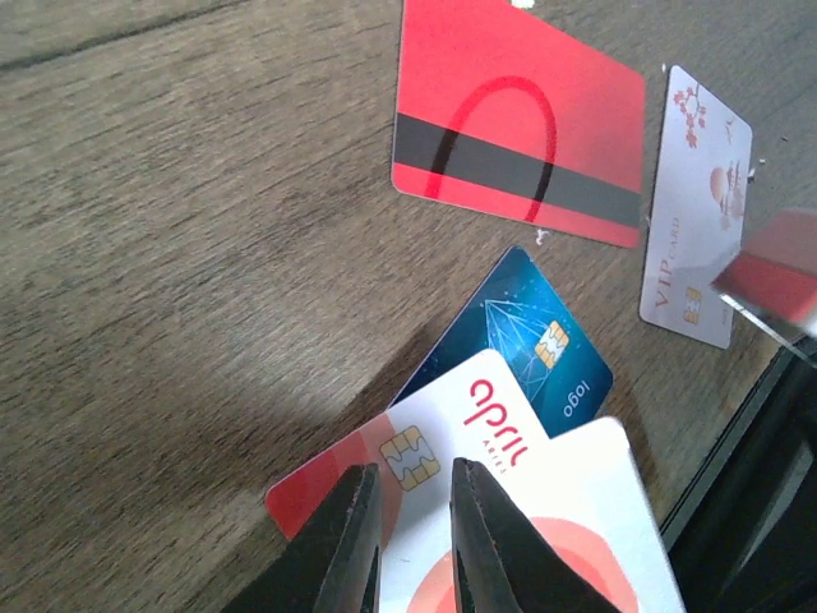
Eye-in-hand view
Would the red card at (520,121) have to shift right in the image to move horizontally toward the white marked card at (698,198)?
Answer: yes
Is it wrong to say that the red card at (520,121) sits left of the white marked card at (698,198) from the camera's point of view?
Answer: no
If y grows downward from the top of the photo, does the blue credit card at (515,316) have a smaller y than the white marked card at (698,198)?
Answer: no
